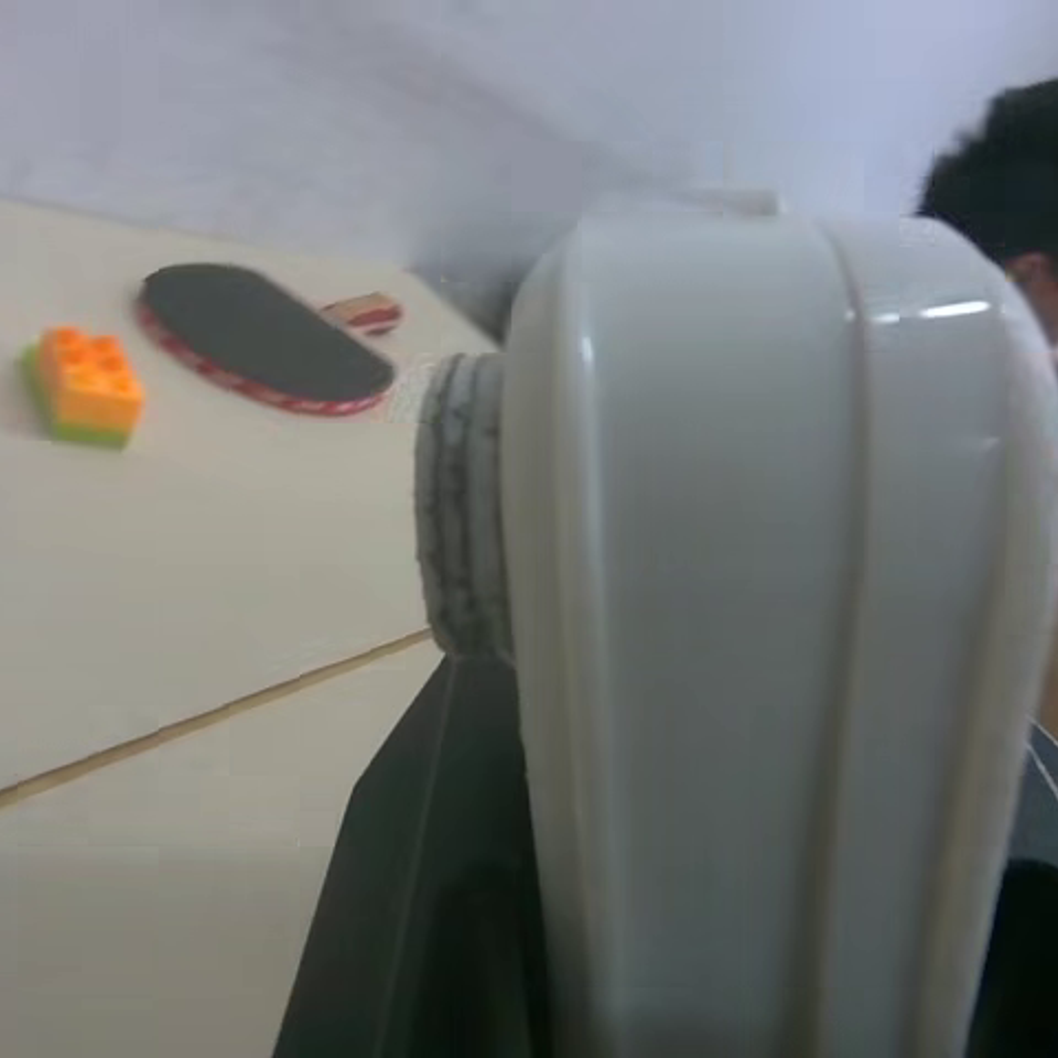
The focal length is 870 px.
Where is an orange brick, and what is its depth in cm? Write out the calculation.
Pixel: (80, 380)
Opposite edges: (40, 379), (135, 379)
Size in the image = 135 − 40 = 95 px
Physical size ≈ 3.6 cm
Distance from the camera = focal length × physical size ÷ size in the image = 870 × 3.6 ÷ 95 = 33.0 cm
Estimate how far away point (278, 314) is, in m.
0.50
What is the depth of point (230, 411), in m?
0.40
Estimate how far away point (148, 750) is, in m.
0.26
